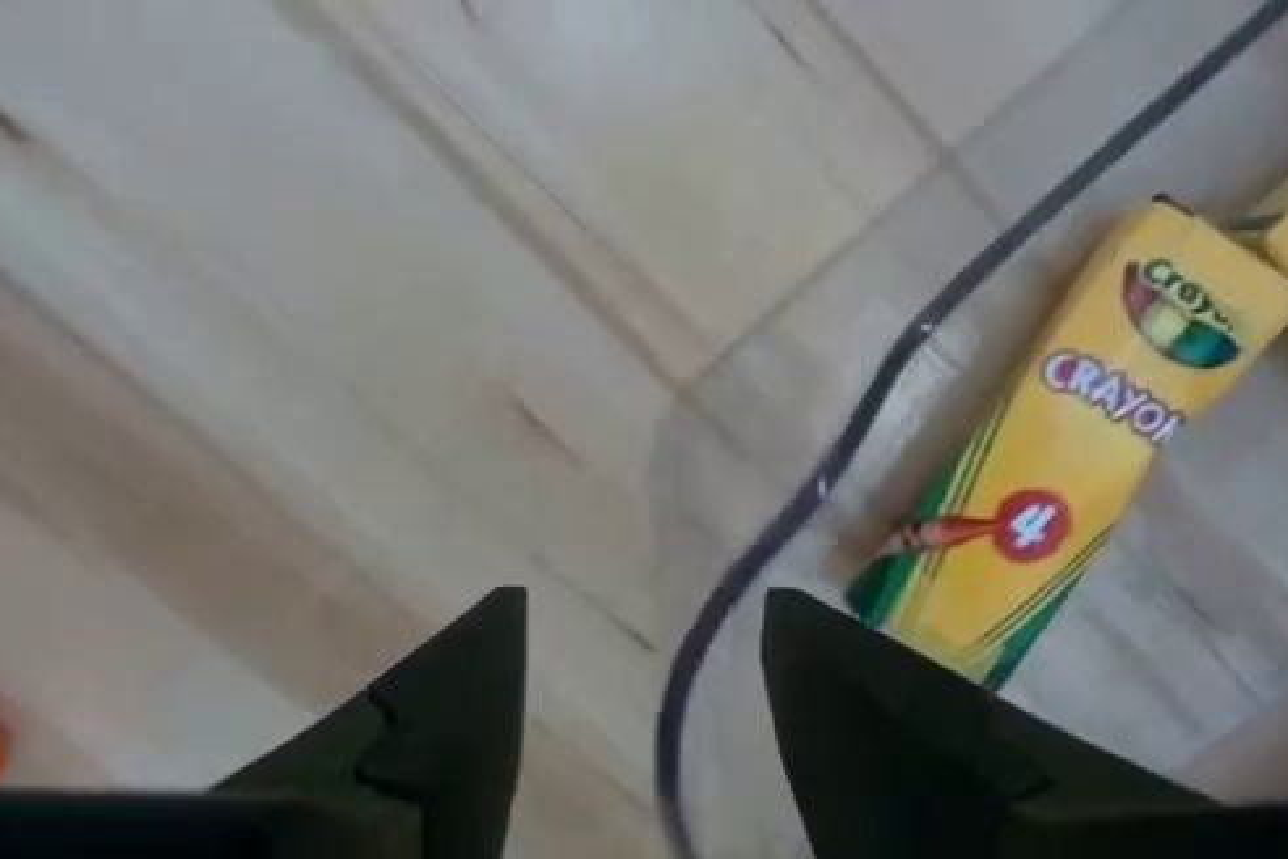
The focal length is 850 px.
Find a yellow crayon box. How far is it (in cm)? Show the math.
Position in the image: (1179, 305)
Edge pixels: (1008, 395), (1131, 493)
Size in the image = sqrt((1131 - 1008)**2 + (493 - 395)**2) = 157 px
Real size ~ 3.0 cm
Depth = focal length * real size / size in the image = 850 * 3.0 / 157 = 16.2 cm
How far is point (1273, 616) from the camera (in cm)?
20.4
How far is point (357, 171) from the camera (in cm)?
17.6
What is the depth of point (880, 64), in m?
0.173
